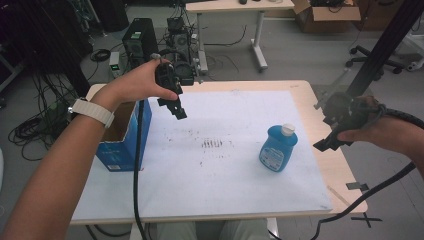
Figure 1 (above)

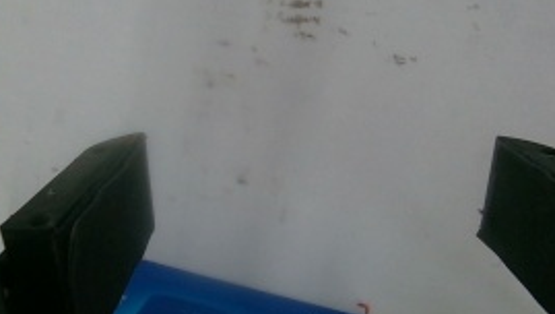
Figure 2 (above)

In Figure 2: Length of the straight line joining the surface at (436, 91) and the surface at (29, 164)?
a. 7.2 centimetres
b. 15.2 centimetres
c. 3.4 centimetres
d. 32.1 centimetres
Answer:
d.
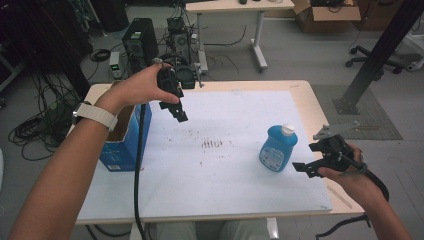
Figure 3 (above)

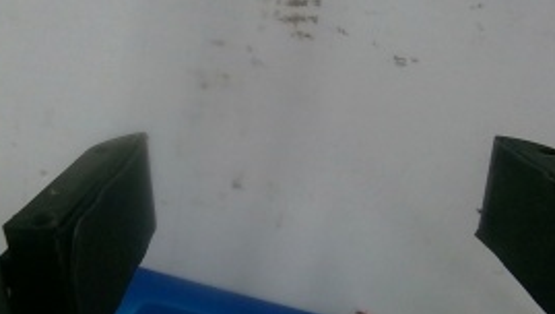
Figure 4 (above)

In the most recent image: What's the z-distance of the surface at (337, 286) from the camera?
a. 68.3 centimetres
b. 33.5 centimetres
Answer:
b.
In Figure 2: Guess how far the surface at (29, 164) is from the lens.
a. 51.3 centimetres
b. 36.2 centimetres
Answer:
b.
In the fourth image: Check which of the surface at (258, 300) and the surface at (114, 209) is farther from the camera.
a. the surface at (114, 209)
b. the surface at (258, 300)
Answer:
b.
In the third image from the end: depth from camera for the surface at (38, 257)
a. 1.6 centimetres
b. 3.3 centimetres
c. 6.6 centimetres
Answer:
c.
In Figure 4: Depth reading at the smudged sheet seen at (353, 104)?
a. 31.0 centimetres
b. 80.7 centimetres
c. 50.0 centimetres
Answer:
a.
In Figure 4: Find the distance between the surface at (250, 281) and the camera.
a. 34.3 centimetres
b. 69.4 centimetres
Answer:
a.
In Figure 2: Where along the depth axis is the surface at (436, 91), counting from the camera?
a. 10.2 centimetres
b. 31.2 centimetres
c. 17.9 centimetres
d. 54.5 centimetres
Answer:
b.
